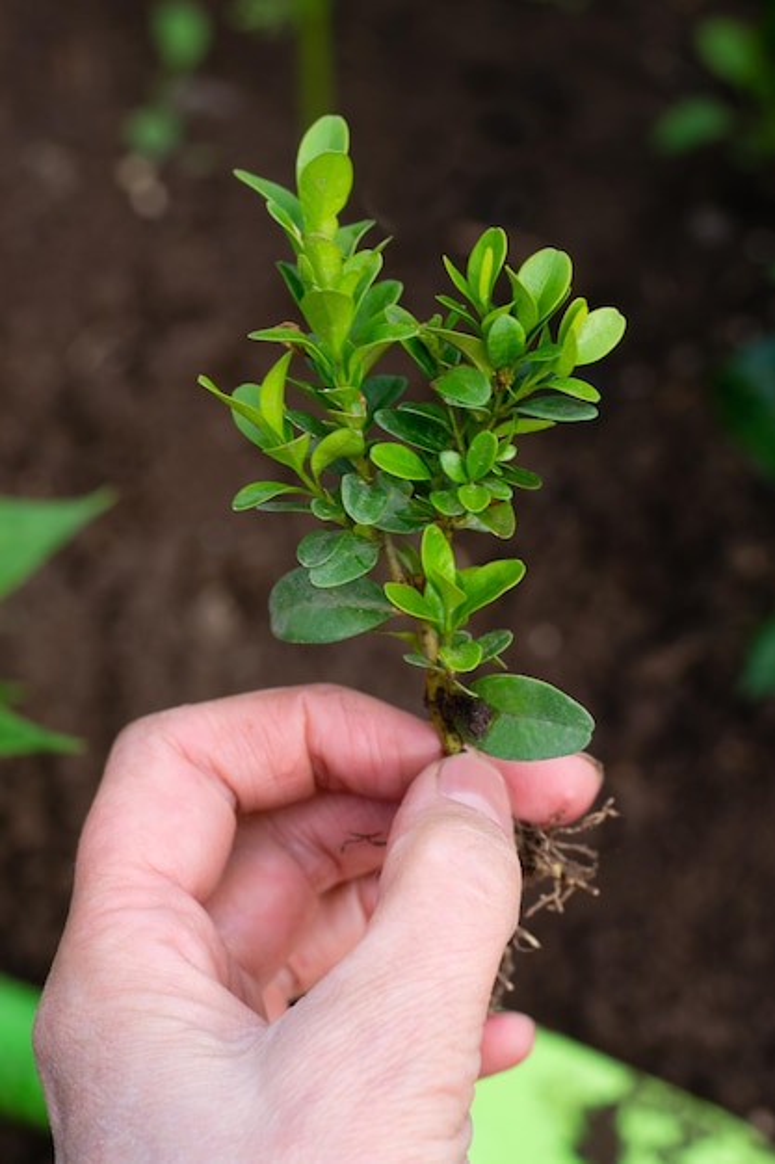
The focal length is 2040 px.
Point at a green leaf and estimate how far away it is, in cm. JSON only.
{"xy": [530, 718], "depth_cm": 33.0}
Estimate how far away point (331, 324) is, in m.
0.302
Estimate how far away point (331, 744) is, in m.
0.383
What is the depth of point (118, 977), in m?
0.331
